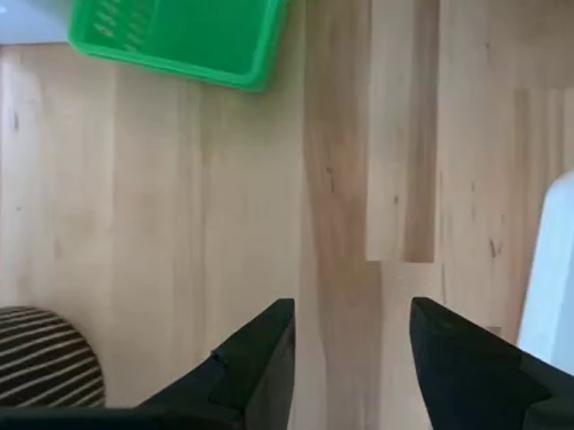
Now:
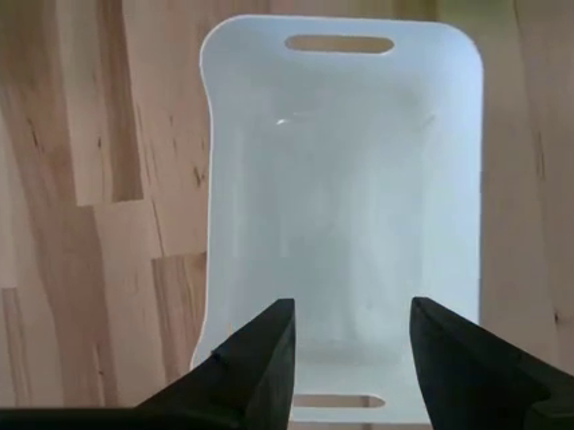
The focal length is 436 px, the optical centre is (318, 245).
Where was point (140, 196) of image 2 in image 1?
[430, 259]
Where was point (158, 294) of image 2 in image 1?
hidden
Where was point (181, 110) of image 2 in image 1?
[485, 178]
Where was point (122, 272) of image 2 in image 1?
[401, 334]
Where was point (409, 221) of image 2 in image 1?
out of view
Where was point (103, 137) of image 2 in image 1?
[401, 195]
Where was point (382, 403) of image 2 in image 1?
out of view
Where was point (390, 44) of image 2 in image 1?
out of view
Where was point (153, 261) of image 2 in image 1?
hidden
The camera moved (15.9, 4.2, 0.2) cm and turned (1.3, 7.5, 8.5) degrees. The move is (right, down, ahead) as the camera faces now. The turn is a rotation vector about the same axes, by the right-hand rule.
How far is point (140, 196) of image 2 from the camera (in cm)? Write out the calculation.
Match in image 1: (430, 259)
Lens distortion: small
With the camera's turn undone = (430, 259) rotated by (-1.3, -7.5, -8.5) degrees = (373, 256)
Disparity in x = 373 - 140 = 233 px
Pixels from centre = 373 - 318 = 55 px
Depth = (focal length * move right - pixels from centre * move ahead) / disparity = (436 * 15.9 - 55 * 0.2) / 233 = (6932.4 - 11) / 233 = 6921.4 / 233 = 29.7 cm
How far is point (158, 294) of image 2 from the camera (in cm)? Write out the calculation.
Match in image 1: hidden, so can't triangulate
Depth by eye ≈ 29.5 cm
